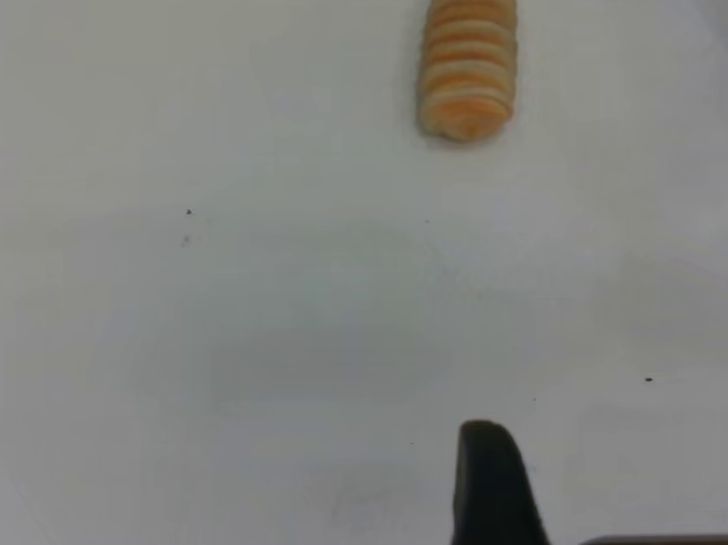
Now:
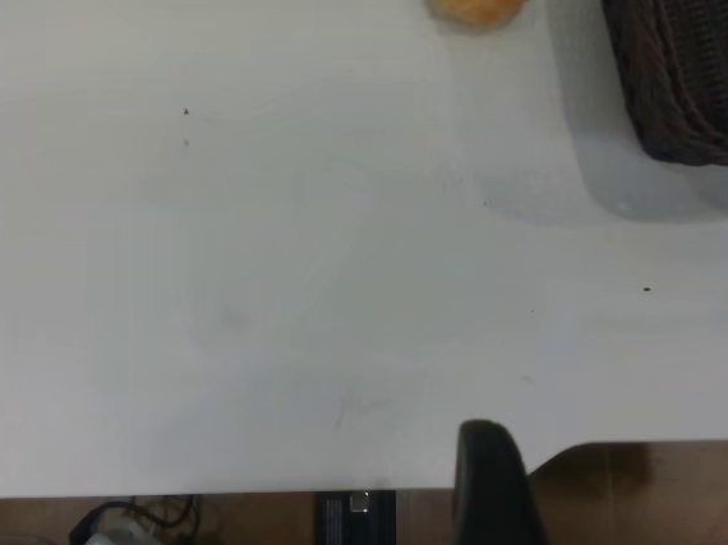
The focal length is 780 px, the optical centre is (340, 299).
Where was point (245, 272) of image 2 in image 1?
[240, 360]
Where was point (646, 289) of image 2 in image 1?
[648, 379]
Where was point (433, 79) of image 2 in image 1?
[425, 186]
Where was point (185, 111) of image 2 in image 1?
[188, 212]
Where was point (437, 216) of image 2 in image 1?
[433, 307]
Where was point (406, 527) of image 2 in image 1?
out of view
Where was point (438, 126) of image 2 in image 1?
[431, 227]
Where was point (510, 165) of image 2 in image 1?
[502, 261]
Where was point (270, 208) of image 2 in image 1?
[266, 299]
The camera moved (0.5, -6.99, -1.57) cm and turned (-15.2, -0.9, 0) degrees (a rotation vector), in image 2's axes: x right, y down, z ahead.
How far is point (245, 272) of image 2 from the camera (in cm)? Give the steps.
Match in image 1: (240, 360)
Lens distortion: small
Corrected for the turn = (240, 360) rotated by (15.2, 0.9, 0) degrees = (251, 151)
Shift in y = 151 - 272 = -121 px
Pixels from centre = 151 - 299 = -148 px
Depth = (focal length * move down - pixels from centre * move ahead) / shift = (780 * (-6.99) - (-148) * (-1.57)) / (-121) = (-5452.2 - 232.36) / (-121) = -5684.56 / (-121) = 47.0 cm
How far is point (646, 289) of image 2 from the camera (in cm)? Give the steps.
Match in image 1: (648, 379)
Lens distortion: small
Corrected for the turn = (648, 379) rotated by (15.2, 0.9, 0) degrees = (665, 170)
Shift in y = 170 - 289 = -119 px
Pixels from centre = 170 - 299 = -129 px
Depth = (focal length * move down - pixels from centre * move ahead) / shift = (780 * (-6.99) - (-129) * (-1.57)) / (-119) = (-5452.2 - 202.53) / (-119) = -5654.73 / (-119) = 47.5 cm
